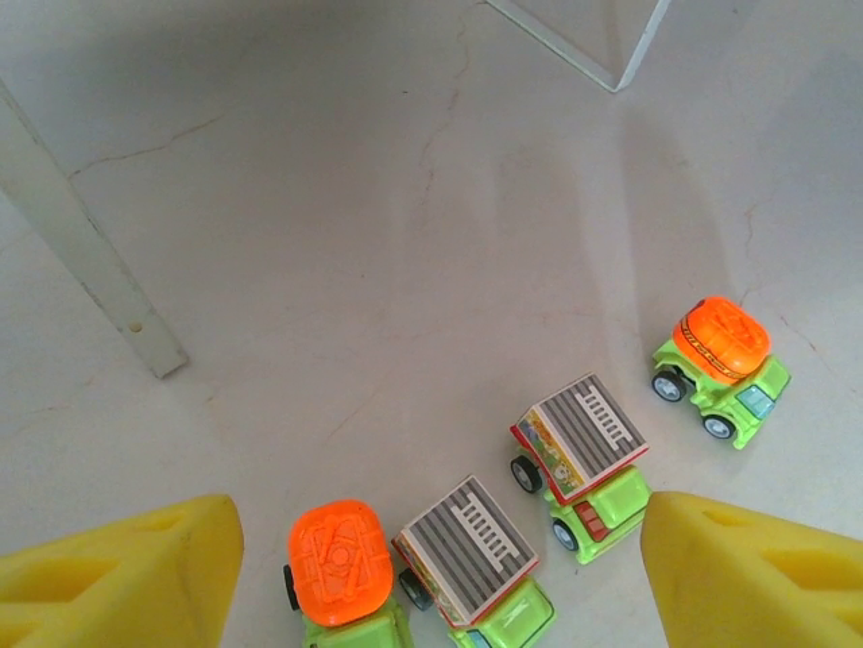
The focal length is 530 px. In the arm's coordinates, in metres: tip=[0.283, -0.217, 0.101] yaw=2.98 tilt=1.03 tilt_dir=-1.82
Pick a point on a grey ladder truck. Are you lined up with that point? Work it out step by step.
Grey ladder truck: pixel (472, 551)
Where the gripper would land if lowered straight down: (411, 567)
Error right in the picture ~ 0.016 m
Error up in the picture ~ 0.004 m
Picture right, in the arm's axes = (cos(yaw), sin(yaw)) = (cos(2.98), sin(2.98)) = (-0.987, 0.161)
Picture up, in the arm's axes = (-sin(yaw), cos(yaw)) = (-0.161, -0.987)
Move = error right * picture right + error up * picture up = 0.016 * (-0.987, 0.161) + 0.004 * (-0.161, -0.987) = (-0.016, -0.001) m
New position = tip + move = (0.283, -0.217) + (-0.016, -0.001) = (0.267, -0.218) m
Distance to move = sqrt((-0.016)**2 + (-0.001)**2) = 0.016 m
Lined up (within 0.02 m)? 0.016 < 0.02, so yes
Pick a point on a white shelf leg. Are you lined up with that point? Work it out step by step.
White shelf leg: pixel (82, 250)
Where the gripper would land if lowered straight down: (411, 567)
Error right in the picture ~ -0.086 m
Error up in the picture ~ 0.064 m
Picture right, in the arm's axes = (cos(yaw), sin(yaw)) = (cos(2.98), sin(2.98)) = (-0.987, 0.161)
Picture up, in the arm's axes = (-sin(yaw), cos(yaw)) = (-0.161, -0.987)
Move = error right * picture right + error up * picture up = -0.086 * (-0.987, 0.161) + 0.064 * (-0.161, -0.987) = (0.075, -0.077) m
New position = tip + move = (0.283, -0.217) + (0.075, -0.077) = (0.358, -0.294) m
Distance to move = sqrt(0.075**2 + (-0.077)**2) = 0.107 m
Lined up (within 0.02 m)? 0.107 >= 0.02, so no
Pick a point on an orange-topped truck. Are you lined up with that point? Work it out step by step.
Orange-topped truck: pixel (723, 347)
Where the gripper would land if lowered straight down: (411, 567)
Error right in the picture ~ 0.108 m
Error up in the picture ~ 0.071 m
Picture right, in the arm's axes = (cos(yaw), sin(yaw)) = (cos(2.98), sin(2.98)) = (-0.987, 0.161)
Picture up, in the arm's axes = (-sin(yaw), cos(yaw)) = (-0.161, -0.987)
Move = error right * picture right + error up * picture up = 0.108 * (-0.987, 0.161) + 0.071 * (-0.161, -0.987) = (-0.118, -0.053) m
New position = tip + move = (0.283, -0.217) + (-0.118, -0.053) = (0.165, -0.270) m
Distance to move = sqrt((-0.118)**2 + (-0.053)**2) = 0.129 m
Lined up (within 0.02 m)? 0.129 >= 0.02, so no
